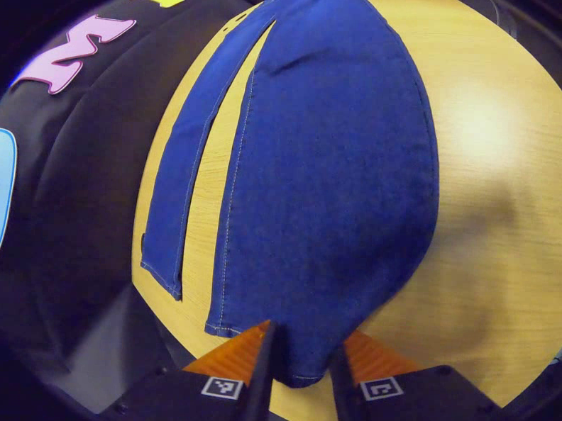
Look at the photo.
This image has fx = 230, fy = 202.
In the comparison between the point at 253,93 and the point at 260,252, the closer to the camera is the point at 260,252.
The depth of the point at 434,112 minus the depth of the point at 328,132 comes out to -4.9 cm.
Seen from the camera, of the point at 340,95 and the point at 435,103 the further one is the point at 340,95.
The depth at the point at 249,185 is 20.9 cm.
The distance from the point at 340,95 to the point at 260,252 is 16.4 cm.
